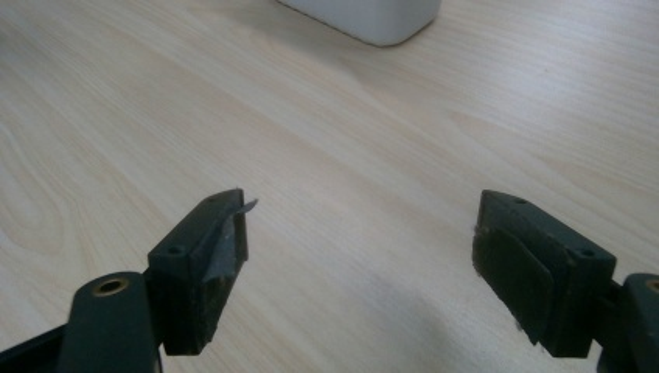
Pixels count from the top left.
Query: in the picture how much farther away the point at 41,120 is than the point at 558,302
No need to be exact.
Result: 17 cm farther.
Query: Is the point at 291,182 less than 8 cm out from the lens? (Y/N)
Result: N
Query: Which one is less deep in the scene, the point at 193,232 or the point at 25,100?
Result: the point at 193,232
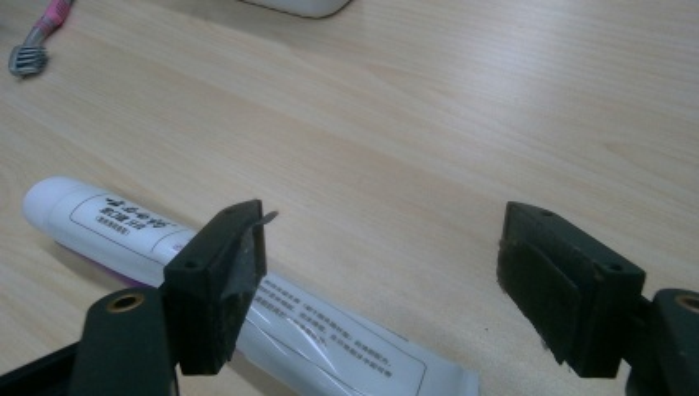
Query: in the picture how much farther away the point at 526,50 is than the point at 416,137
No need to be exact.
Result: 4 cm farther.
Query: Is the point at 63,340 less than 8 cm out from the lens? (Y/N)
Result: N
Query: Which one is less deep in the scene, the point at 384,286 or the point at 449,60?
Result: the point at 384,286
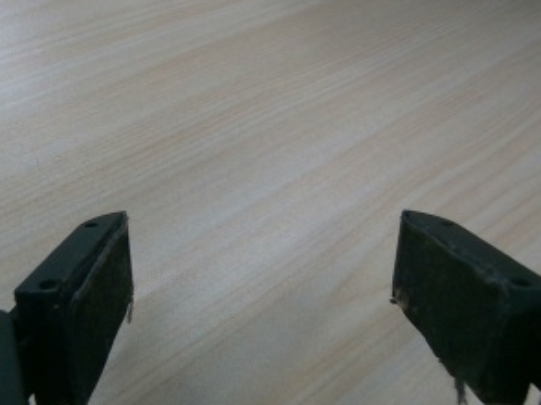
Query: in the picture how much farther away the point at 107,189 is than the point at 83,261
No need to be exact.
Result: 6 cm farther.
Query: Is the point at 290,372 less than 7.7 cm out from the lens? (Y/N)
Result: N
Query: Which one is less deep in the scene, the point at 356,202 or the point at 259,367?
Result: the point at 259,367
